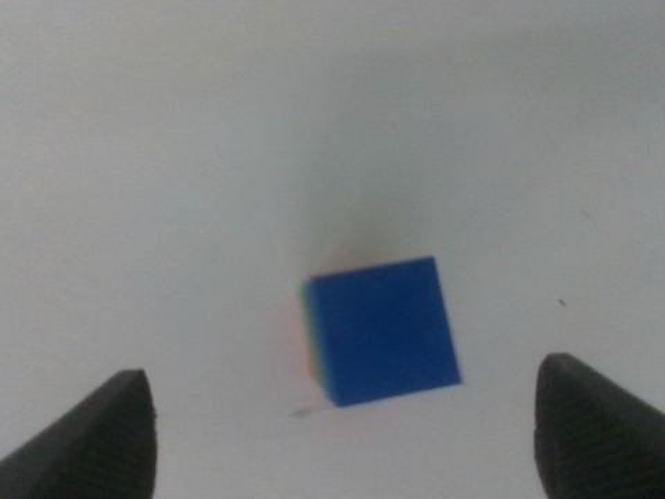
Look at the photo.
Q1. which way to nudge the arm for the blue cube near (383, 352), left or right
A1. right

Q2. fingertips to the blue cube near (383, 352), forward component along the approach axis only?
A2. around 134 mm

